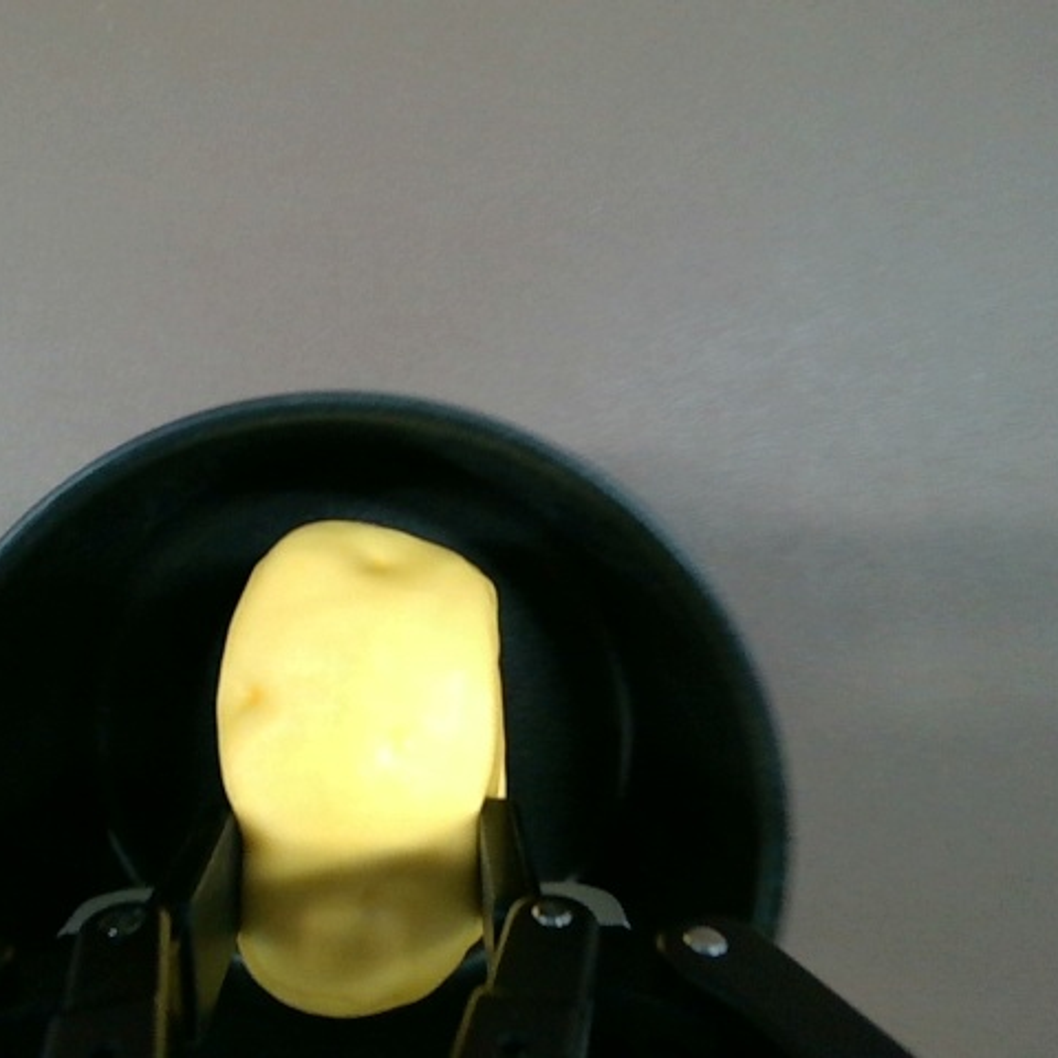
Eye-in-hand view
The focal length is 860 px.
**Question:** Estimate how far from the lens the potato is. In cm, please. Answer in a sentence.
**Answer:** The depth is 15.1 cm.

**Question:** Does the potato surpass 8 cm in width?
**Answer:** no

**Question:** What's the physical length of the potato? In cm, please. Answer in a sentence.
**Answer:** That's around 8.9 cm.

